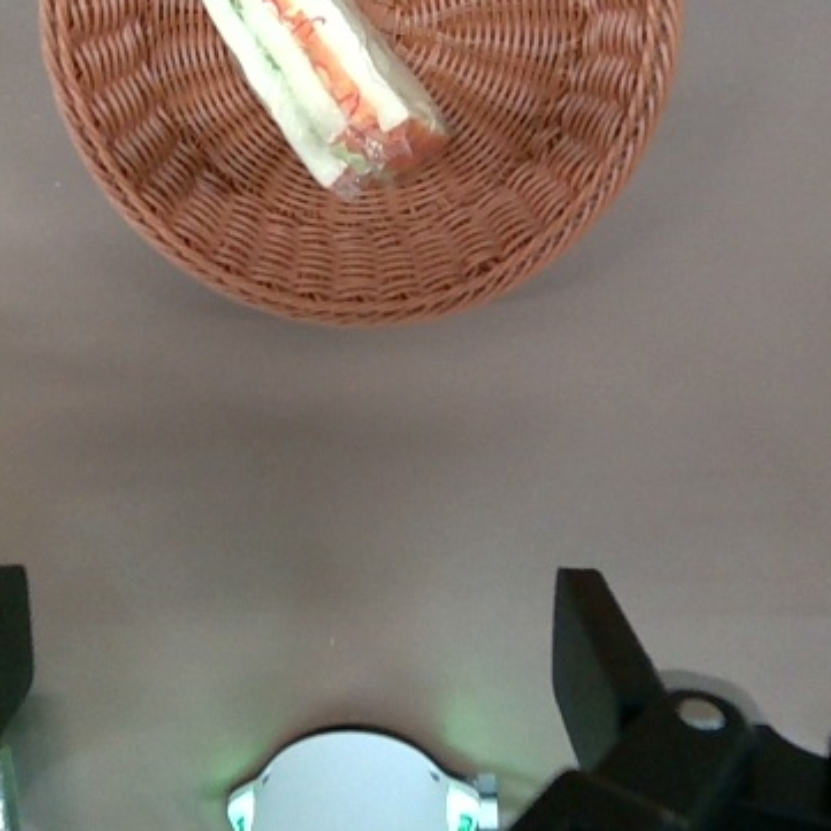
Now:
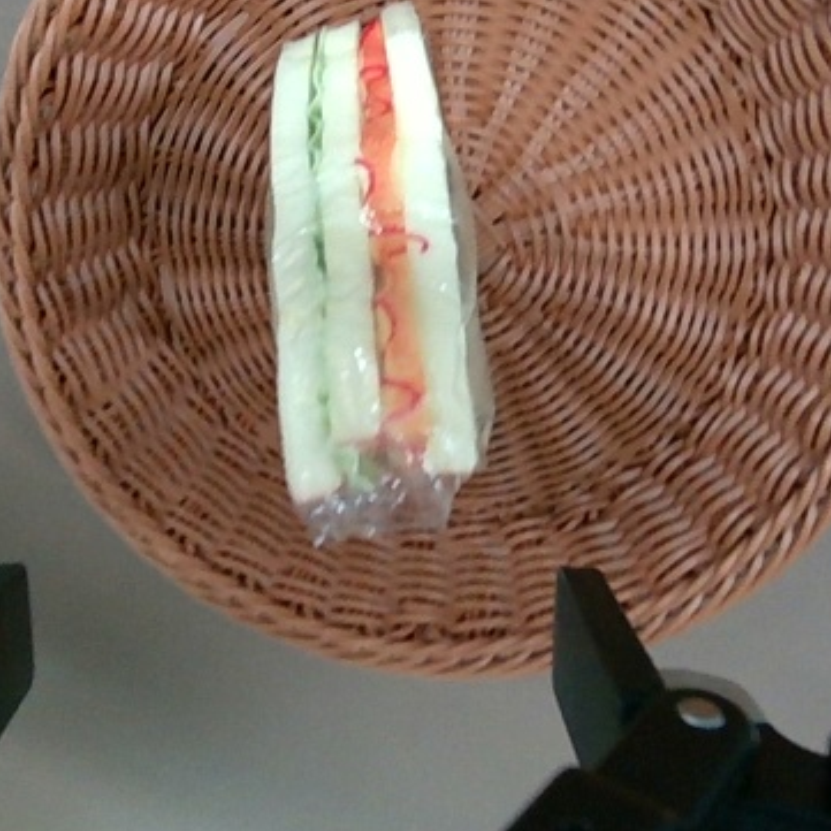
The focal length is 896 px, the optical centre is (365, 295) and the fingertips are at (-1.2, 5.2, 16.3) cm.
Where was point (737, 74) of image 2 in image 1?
out of view
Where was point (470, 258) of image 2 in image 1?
[356, 14]
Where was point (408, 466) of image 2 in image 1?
[375, 134]
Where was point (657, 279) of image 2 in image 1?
[509, 14]
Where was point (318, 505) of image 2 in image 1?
[339, 181]
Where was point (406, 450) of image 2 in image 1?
[370, 128]
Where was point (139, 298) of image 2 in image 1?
[204, 175]
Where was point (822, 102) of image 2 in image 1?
out of view
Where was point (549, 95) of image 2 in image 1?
out of view
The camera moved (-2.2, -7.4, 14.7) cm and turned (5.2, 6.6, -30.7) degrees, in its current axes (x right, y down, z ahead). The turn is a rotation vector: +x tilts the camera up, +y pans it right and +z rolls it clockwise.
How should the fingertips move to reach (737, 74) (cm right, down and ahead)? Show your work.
Match in image 1: out of view, so can't triangulate
Depth by eye: about 29.2 cm
Right of the camera = (x - centre x) * depth / focal length = (737 - 365) * 29.2 / 896 = 12.1 cm
Down from the camera = (y - centre y) * depth / focal length = (74 - 295) * 29.2 / 896 = -7.2 cm
Offset = (right, down, depth) - fingertips = (12.1, -7.2, 29.2) - (-1.2, 5.2, 16.3) = (13.3, -12.4, 12.9) cm
Between the fingers? no
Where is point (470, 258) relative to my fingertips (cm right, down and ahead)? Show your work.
Match in image 1: (356, 14)
Lens distortion: small
Corrected for the turn = (356, 14) rotated by (-5.2, -6.6, 30.7) degrees = (379, 105)
Parallax in y = 105 - 258 = -153 px
Pixels from centre = 105 - 295 = -190 px
Depth = (focal length * move down - pixels from centre * move ahead) / parallax = (896 * (-7.4) - (-190) * 14.7) / (-153) = (-6630.4 - (-2793)) / (-153) = -3837.4 / (-153) = 25.1 cm
Right of the camera = (x - centre x) * depth / focal length = (470 - 365) * 25.1 / 896 = 2.9 cm
Down from the camera = (y - centre y) * depth / focal length = (258 - 295) * 25.1 / 896 = -1.0 cm
Offset = (right, down, depth) - fingertips = (2.9, -1.0, 25.1) - (-1.2, 5.2, 16.3) = (4.1, -6.2, 8.8) cm
Between the fingers? no
